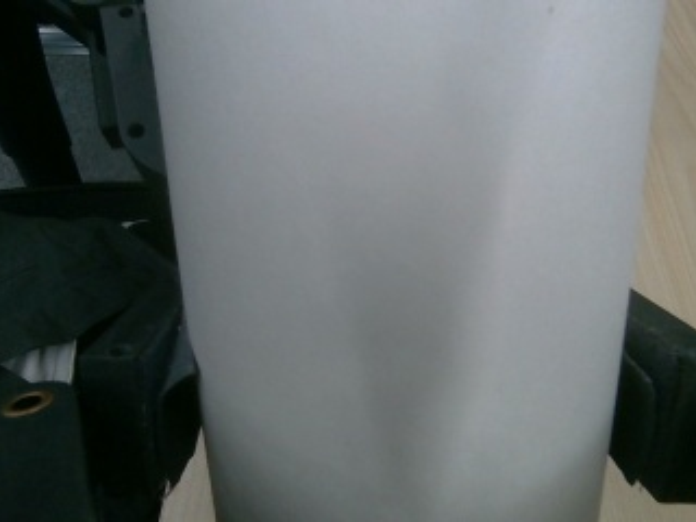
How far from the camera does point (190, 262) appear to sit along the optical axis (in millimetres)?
64

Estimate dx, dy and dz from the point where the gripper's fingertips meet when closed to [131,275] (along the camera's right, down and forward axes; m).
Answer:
(-0.153, 0.003, 0.204)

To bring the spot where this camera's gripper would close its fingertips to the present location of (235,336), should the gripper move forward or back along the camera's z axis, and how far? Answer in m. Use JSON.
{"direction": "back", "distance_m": 0.051}

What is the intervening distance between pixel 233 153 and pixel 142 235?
366 mm

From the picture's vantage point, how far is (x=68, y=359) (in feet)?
0.875

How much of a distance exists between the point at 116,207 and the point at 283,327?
0.422 meters

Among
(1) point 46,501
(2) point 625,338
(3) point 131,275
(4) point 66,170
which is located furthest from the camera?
(4) point 66,170

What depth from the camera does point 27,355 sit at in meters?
0.258

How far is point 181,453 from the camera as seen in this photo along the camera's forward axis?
0.071 meters

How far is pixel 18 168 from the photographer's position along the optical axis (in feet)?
1.460

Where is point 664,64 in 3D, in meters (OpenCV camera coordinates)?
(0.199, -0.124, 0.298)

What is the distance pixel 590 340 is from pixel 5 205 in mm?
493

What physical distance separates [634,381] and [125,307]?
0.287m

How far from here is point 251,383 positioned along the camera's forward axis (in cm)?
6.2

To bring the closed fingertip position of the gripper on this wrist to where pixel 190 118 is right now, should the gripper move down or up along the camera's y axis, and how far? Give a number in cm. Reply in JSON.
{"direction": "up", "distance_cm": 2.4}

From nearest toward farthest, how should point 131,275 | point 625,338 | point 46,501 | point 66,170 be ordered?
point 46,501 < point 625,338 < point 131,275 < point 66,170

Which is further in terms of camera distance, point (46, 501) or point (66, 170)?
point (66, 170)

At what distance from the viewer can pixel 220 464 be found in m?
0.071

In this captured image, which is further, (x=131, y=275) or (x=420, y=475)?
(x=131, y=275)

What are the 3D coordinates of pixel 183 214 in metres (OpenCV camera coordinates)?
(-0.022, -0.006, 0.062)

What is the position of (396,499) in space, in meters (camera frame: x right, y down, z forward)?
(0.006, 0.031, 0.061)

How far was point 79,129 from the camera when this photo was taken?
1015 mm

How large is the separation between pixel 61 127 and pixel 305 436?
1.562 feet

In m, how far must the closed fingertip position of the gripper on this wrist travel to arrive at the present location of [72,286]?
0.255

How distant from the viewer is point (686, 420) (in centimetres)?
6.7

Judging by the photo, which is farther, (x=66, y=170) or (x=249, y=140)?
(x=66, y=170)

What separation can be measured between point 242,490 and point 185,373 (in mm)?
19
